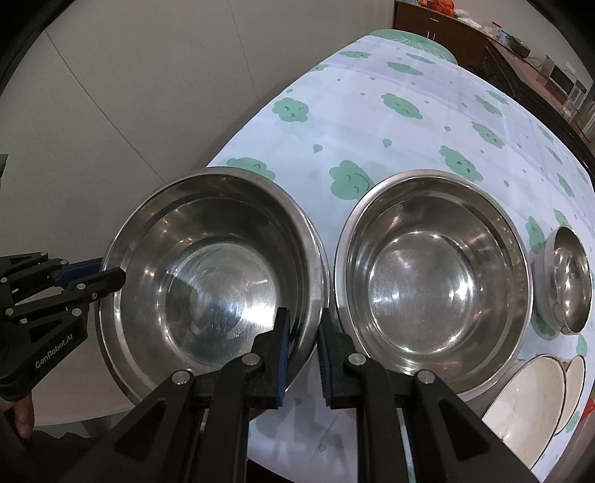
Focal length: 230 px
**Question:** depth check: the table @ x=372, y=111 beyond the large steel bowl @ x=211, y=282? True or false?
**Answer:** True

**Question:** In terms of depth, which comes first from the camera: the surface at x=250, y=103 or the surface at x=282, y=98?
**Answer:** The surface at x=282, y=98

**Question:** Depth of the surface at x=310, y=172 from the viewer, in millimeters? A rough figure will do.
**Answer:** Approximately 234mm

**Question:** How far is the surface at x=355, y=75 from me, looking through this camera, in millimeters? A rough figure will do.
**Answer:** Approximately 292mm

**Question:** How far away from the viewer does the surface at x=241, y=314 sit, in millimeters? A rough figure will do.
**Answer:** Approximately 174mm

